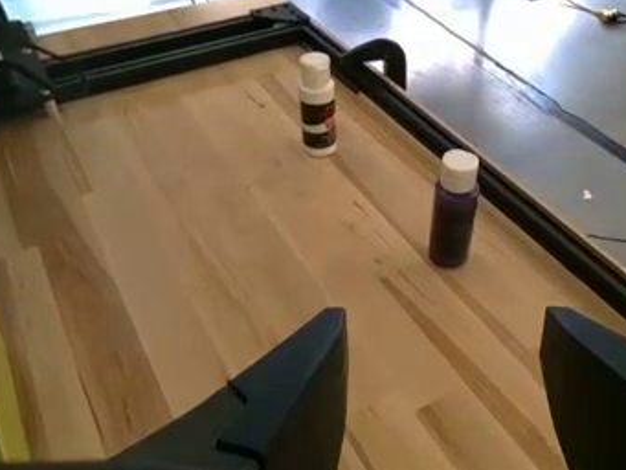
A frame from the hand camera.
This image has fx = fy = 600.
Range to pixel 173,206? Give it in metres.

0.557

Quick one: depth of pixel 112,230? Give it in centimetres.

53.8

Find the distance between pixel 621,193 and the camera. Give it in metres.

1.807

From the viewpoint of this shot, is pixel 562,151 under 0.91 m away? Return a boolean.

false

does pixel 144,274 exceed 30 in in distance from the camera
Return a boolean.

false

